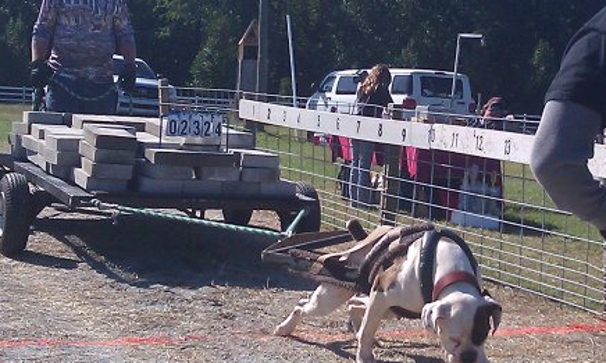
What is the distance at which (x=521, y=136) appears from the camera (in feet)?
24.2

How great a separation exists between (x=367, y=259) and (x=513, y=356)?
960 mm

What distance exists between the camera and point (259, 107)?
11.9 meters

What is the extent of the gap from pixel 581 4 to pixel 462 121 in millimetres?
44312

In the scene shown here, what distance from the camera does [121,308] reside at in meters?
7.01

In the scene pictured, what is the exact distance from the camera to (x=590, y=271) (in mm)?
8100

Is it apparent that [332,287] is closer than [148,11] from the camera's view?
Yes

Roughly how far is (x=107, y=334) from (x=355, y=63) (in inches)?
1763

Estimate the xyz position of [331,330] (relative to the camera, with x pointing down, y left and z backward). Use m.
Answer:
(0.82, -0.16, -6.72)

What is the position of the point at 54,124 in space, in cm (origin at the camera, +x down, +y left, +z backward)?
(-43, 187, -943)

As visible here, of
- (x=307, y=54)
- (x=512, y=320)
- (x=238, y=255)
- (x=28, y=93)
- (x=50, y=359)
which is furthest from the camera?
(x=307, y=54)

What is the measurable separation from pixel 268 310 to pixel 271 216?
4.28 m

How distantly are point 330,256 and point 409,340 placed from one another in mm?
691

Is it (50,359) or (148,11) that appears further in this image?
(148,11)

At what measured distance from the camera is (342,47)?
5116 cm

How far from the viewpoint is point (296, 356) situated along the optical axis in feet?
19.8

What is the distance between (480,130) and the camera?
8136mm

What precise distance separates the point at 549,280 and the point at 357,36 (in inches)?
1724

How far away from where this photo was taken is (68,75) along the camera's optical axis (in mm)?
10151

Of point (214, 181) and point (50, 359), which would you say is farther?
point (214, 181)

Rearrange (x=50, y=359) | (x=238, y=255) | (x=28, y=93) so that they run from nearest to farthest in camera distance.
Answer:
(x=50, y=359) → (x=238, y=255) → (x=28, y=93)

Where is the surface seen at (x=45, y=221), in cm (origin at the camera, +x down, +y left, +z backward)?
(31, 201, -979)

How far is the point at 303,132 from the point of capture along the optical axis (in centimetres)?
1173
